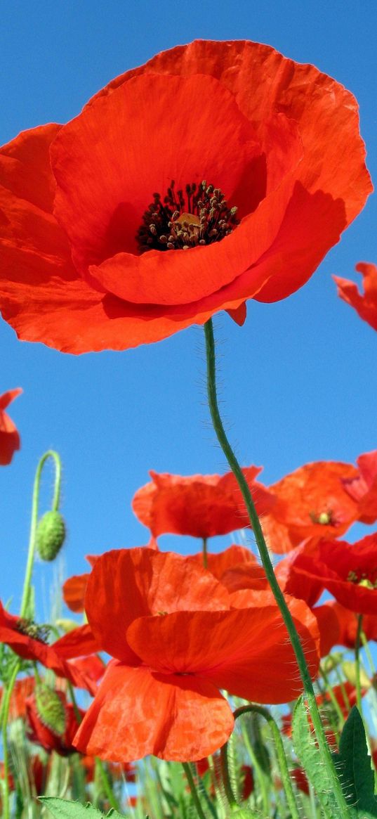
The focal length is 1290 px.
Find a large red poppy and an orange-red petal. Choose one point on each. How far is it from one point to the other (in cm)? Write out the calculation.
Large red poppy: pixel (181, 656), depth ≈ 35.9 cm
Orange-red petal: pixel (153, 718), depth ≈ 35.8 cm
Difference in the image plane ≈ 1.8 cm
Depth difference = 35.9 - 35.8 = 0.1 cm
Straight-line distance = sqrt(difference in the image plane^2 + depth difference^2) = sqrt(1.8^2 + 0.1^2) = 1.8 cm
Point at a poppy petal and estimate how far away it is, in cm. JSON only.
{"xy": [228, 649], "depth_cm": 35.3}
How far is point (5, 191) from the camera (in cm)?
33.7
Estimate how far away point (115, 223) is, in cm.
35.0
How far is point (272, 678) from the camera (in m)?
0.358
